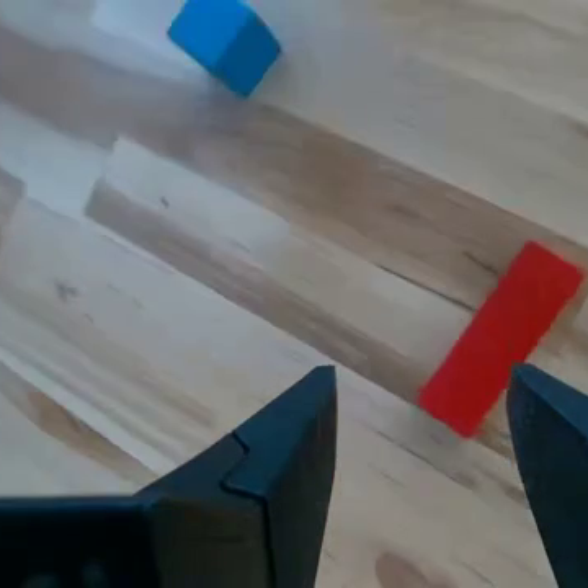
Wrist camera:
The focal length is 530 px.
<question>Is my end effector aligned on the red block located at (528,299) inside 0.9in? Write 1 for yes and 0 for no.</question>
<answer>0</answer>
<question>What distance lies between the blue block located at (221,33) and the tips of the gripper, in inches? Tell me briefly.</question>
<answer>It measures 7.2in.</answer>
<question>The red block located at (528,299) — how far ahead of the fingertips along the approach axis, in inches? Tell me briefly.</question>
<answer>Roughly 3.5in ahead of the tips.</answer>
